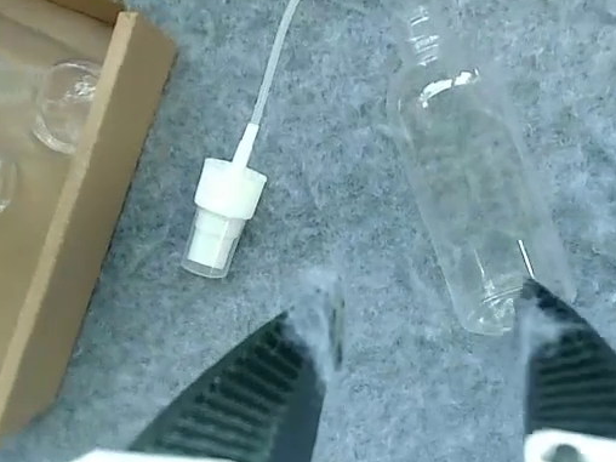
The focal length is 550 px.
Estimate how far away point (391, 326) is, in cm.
21.5
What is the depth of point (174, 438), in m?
0.084
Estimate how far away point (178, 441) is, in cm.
8.4
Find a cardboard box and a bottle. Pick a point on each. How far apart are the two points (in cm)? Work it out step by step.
Cardboard box: at (58, 7), depth ~ 20.9 cm
Bottle: at (457, 136), depth ~ 20.8 cm
Difference across the image ~ 15.9 cm
Depth difference = 20.9 - 20.8 = 0.1 cm
Distance = sqrt(difference across the image**2 + depth difference**2) = sqrt(15.9**2 + 0.1**2) = 15.9 cm
